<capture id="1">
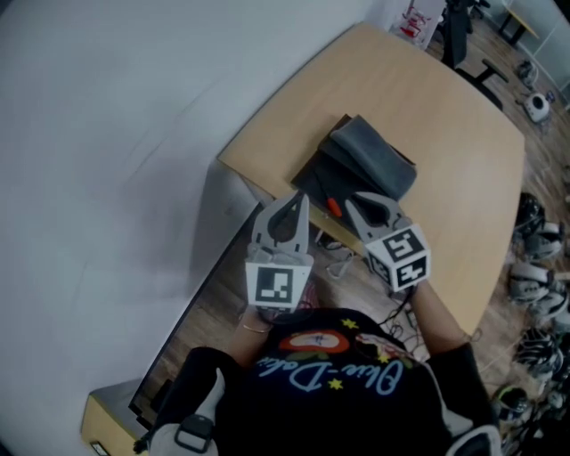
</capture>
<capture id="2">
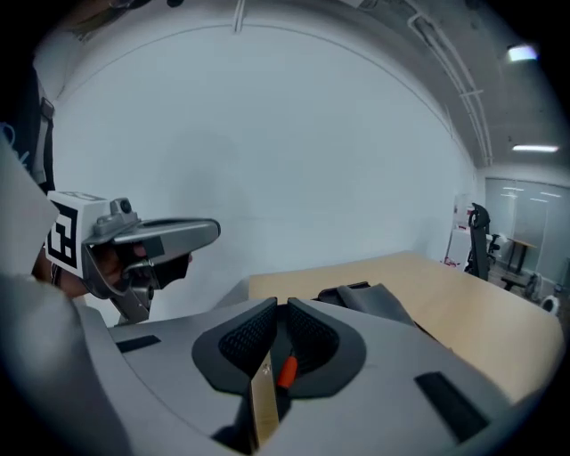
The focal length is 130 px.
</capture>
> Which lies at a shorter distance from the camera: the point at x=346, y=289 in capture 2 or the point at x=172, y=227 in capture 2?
the point at x=172, y=227 in capture 2
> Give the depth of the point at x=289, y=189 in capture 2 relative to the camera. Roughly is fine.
0.49 metres
